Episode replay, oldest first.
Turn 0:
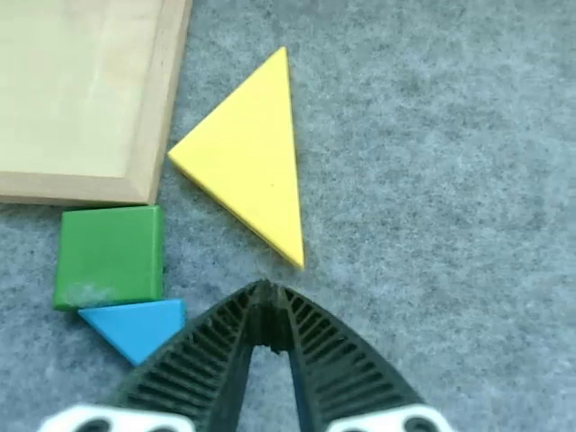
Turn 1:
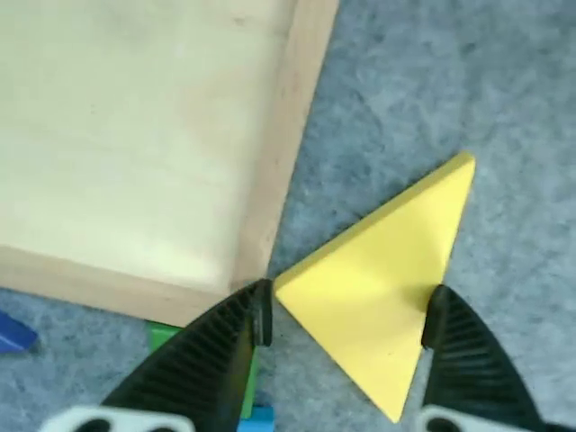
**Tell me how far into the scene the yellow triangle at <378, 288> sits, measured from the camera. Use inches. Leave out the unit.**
4.7

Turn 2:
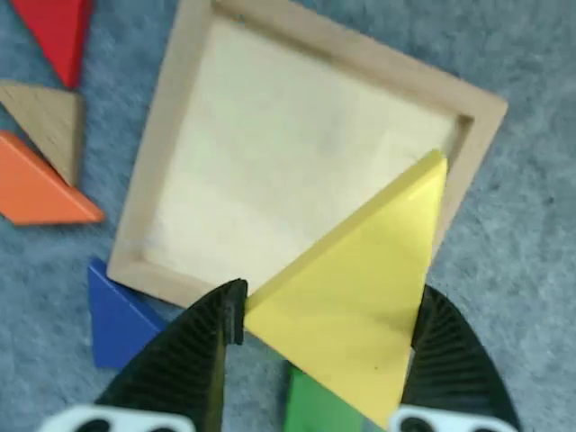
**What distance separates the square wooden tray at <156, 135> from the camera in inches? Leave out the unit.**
6.1

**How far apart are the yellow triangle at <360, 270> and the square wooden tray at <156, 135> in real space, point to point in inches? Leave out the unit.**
3.8

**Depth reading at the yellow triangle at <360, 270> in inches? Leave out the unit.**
4.2

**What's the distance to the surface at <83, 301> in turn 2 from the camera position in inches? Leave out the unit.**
7.1

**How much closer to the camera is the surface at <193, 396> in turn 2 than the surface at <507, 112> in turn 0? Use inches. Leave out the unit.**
3.5

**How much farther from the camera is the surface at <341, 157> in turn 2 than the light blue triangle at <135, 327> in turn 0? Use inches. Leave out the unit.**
1.0

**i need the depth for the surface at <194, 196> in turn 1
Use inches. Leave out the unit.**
4.6

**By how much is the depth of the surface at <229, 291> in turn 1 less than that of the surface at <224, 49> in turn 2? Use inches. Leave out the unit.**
1.0

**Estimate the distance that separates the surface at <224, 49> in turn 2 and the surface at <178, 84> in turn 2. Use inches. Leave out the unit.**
0.8

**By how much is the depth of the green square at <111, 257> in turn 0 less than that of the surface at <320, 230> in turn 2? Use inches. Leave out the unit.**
1.0

